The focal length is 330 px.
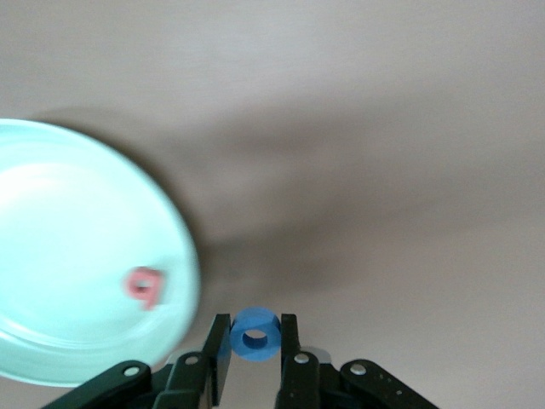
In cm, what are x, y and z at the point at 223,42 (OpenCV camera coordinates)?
(-3.1, -10.0, 19.7)

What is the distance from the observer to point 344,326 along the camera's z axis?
0.877 ft

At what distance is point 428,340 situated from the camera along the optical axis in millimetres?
274

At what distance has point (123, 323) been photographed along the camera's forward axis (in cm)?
25.2

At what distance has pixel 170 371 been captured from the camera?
0.117 metres

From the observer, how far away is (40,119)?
0.687 ft

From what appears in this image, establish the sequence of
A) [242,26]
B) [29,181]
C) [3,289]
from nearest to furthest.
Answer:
[242,26], [29,181], [3,289]

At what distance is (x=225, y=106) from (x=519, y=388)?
34.7cm

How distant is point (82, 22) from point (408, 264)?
0.269 meters

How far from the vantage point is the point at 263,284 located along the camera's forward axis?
25.3 cm

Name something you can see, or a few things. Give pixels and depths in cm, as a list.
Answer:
- green plate [76, 214]: 22.7 cm

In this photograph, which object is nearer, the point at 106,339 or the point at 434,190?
the point at 434,190

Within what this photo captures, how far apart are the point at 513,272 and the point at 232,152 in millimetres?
233

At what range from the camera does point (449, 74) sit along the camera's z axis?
0.205m

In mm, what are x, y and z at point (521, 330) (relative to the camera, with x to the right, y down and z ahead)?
(206, 102, 273)

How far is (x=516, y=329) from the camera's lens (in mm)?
272

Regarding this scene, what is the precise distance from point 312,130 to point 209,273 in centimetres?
12.8

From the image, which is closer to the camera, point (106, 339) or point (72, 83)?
point (72, 83)
